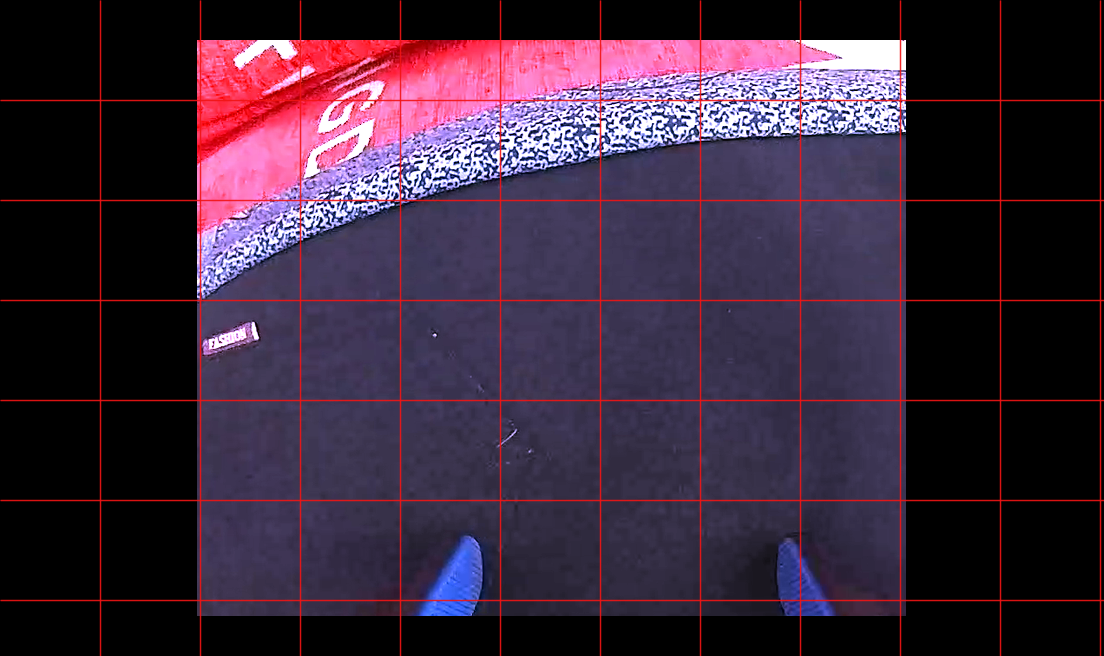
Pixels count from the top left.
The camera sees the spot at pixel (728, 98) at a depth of 160 millimetres.
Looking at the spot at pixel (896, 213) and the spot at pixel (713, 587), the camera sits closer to the spot at pixel (713, 587).
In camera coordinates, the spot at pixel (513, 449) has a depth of 129 millimetres.
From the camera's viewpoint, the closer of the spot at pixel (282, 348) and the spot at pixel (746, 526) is the spot at pixel (746, 526).
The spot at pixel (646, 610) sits 105 millimetres from the camera.
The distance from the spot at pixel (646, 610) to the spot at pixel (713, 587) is 16 millimetres.
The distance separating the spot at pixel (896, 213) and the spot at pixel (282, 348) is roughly 196 millimetres.
